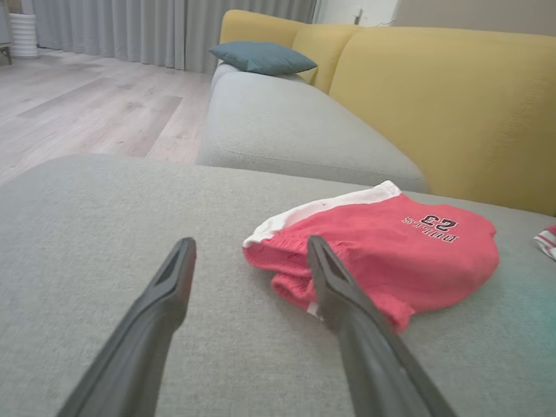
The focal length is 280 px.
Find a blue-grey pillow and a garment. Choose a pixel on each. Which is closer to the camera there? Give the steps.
Blue-grey pillow: pixel (265, 58), depth ≈ 153.2 cm
Garment: pixel (414, 249), depth ≈ 22.7 cm
Depths: 22.7 < 153.2
Closer to the camera: garment
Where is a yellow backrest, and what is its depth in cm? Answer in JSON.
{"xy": [492, 103], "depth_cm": 58.7}
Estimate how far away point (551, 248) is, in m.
0.353
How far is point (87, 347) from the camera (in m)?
0.180
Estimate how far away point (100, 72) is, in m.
2.535
